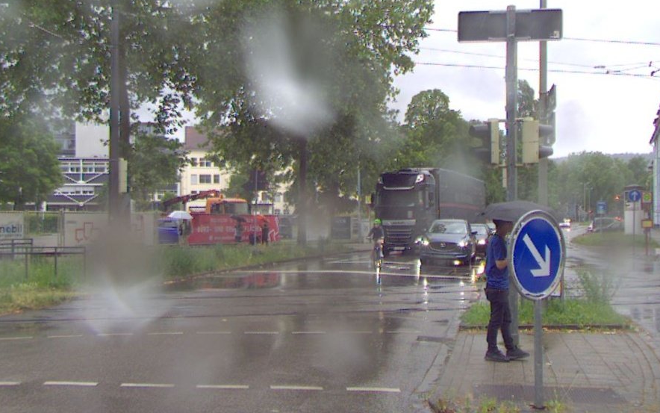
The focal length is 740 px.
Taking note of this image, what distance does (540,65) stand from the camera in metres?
12.0

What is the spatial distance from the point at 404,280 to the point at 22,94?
876 inches

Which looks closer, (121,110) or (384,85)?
(121,110)

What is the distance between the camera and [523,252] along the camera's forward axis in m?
5.91

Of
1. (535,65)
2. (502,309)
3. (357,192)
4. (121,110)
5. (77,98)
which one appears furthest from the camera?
(357,192)

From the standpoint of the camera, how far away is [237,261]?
25.0 m

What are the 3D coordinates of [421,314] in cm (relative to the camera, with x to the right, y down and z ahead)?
(72, 82, 593)

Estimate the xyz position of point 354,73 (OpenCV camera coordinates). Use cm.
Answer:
(102, -558, 3226)

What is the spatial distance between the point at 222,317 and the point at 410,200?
243 inches

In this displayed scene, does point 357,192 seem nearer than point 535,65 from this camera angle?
No

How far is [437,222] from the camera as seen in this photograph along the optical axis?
6.02 metres

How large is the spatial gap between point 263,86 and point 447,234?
24.7 metres

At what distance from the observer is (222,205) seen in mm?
39456

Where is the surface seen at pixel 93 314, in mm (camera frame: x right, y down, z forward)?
(-4041, 1761, 12289)

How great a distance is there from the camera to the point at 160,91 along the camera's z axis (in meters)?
24.0

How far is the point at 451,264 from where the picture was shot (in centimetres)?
599

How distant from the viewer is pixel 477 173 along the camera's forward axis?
596 centimetres

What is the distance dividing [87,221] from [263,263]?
27.6 feet

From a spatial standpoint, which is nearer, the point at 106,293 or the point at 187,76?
the point at 106,293

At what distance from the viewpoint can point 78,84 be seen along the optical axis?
89.0 ft

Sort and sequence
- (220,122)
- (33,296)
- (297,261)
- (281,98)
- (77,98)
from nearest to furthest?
(33,296), (77,98), (281,98), (297,261), (220,122)

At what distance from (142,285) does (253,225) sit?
21.1m

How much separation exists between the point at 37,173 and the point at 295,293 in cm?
4190
